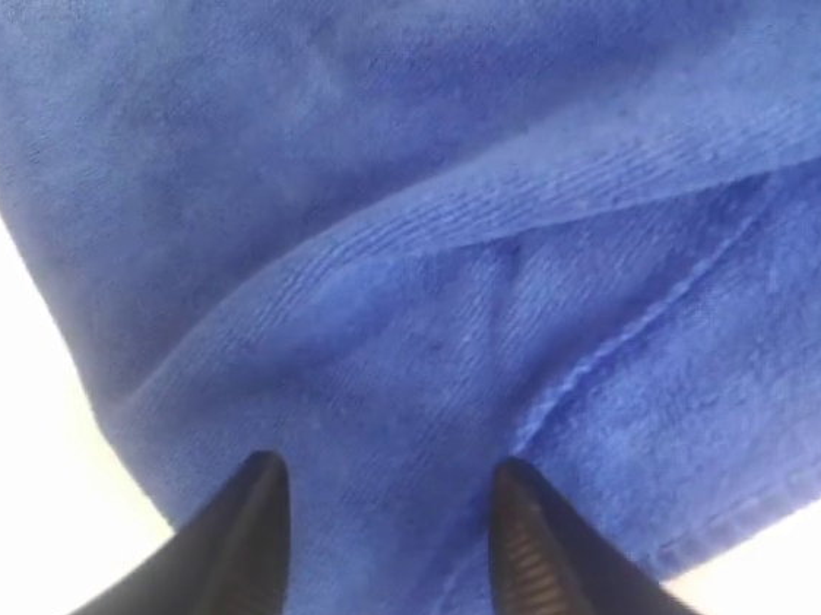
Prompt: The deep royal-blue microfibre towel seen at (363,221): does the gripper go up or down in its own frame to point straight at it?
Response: Up

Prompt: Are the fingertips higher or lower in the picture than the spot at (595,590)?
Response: Higher

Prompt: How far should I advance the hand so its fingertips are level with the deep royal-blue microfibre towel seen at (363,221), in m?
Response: 0.014 m

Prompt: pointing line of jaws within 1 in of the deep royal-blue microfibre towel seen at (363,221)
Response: No

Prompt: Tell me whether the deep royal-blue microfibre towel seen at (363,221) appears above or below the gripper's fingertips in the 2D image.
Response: Above

